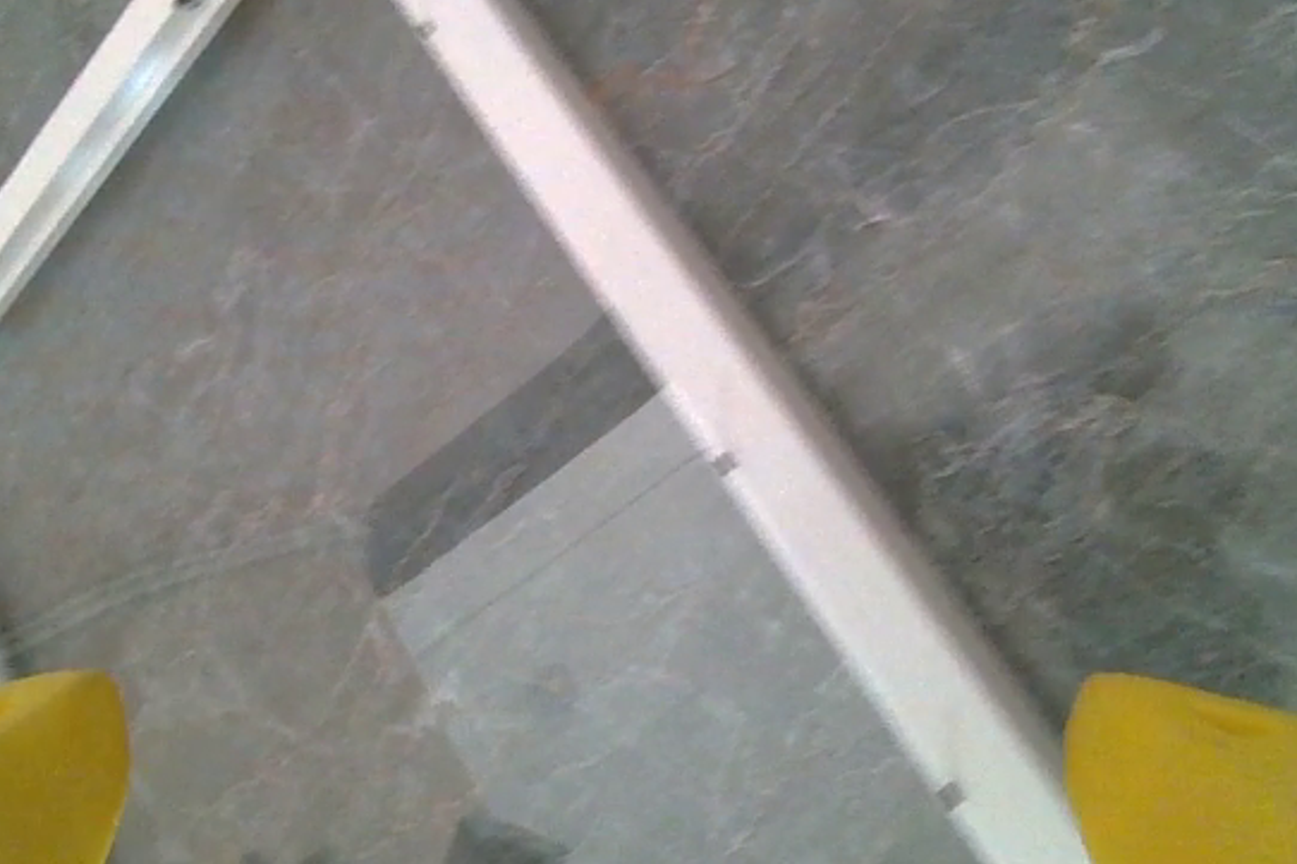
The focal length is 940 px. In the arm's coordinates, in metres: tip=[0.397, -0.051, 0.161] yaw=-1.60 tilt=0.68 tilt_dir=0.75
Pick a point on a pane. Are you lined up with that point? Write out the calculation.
Pane: pixel (305, 453)
Where the gripper would land if lowered straight down: (877, 537)
Error right in the picture ~ -0.186 m
Error up in the picture ~ 0.010 m
Picture right, in the arm's axes = (cos(yaw), sin(yaw)) = (cos(-1.60), sin(-1.60)) = (-0.029, -1.000)
Picture up, in the arm's axes = (-sin(yaw), cos(yaw)) = (1.000, -0.029)
Move = error right * picture right + error up * picture up = -0.186 * (-0.029, -1.000) + 0.010 * (1.000, -0.029) = (0.015, 0.186) m
New position = tip + move = (0.397, -0.051) + (0.015, 0.186) = (0.412, 0.135) m
Length of the move = sqrt(0.015**2 + 0.186**2) = 0.187 m
Lined up (within 0.02 m)? 0.187 >= 0.02, so no
